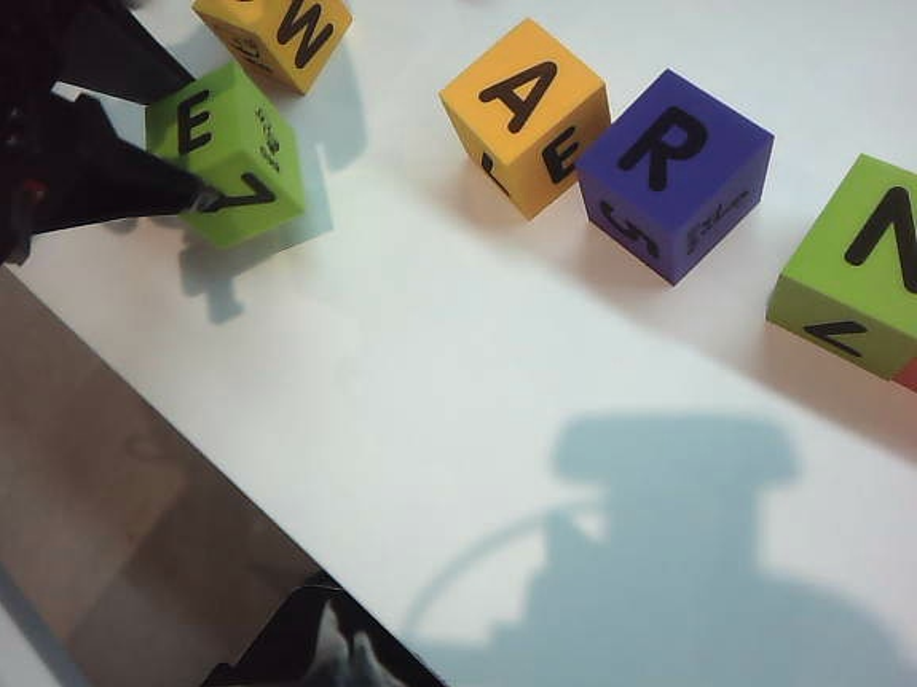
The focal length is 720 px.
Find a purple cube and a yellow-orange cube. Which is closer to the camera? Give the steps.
Purple cube: pixel (673, 174), depth ≈ 27.0 cm
Yellow-orange cube: pixel (528, 104), depth ≈ 29.7 cm
Depths: 27.0 < 29.7
Closer: purple cube
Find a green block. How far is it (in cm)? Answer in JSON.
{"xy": [217, 128], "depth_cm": 31.2}
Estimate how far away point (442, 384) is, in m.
0.335
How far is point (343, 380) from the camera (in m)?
0.353
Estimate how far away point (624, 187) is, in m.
0.275
